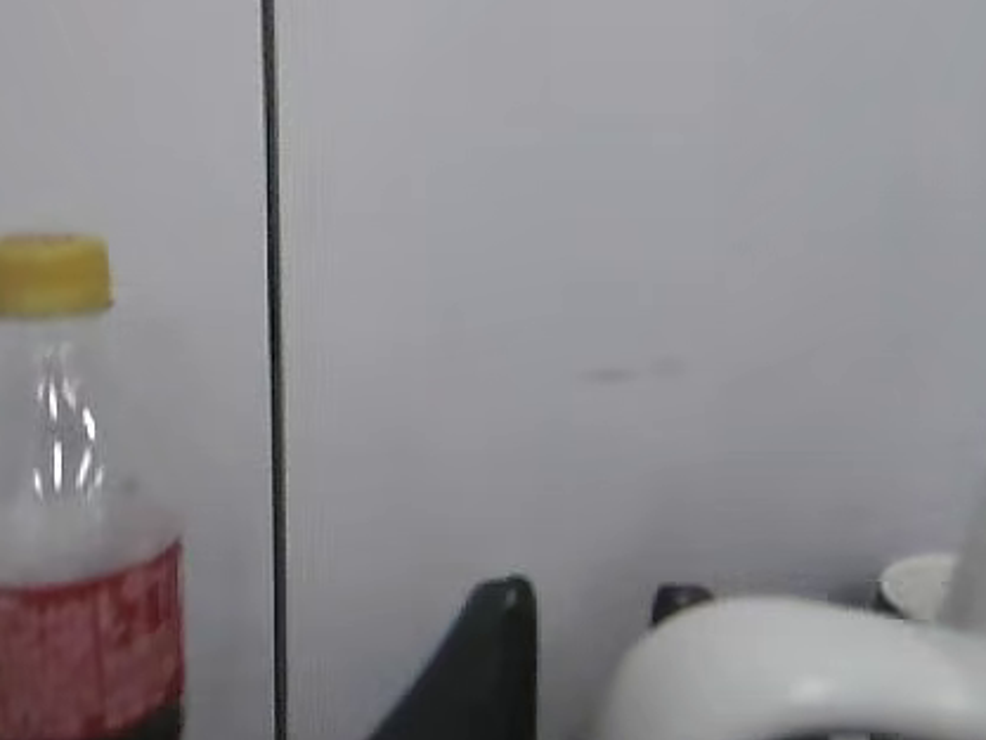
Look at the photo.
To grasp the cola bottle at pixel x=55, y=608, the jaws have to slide left.
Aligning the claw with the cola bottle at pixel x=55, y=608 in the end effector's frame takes 0.146 m left and 0.109 m down.
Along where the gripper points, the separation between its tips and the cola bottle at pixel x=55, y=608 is 0.181 m.
